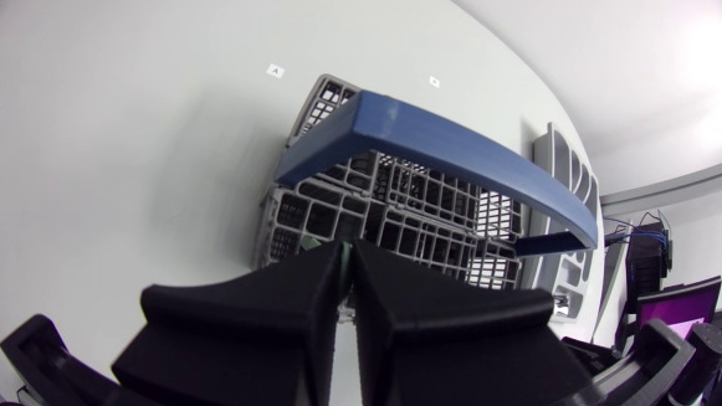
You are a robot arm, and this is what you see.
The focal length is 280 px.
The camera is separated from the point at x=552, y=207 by 104 mm.
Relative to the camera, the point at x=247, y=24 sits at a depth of 274 mm.
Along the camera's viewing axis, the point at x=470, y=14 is 490 mm out.
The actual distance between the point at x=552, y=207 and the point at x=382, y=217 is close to 102 mm.
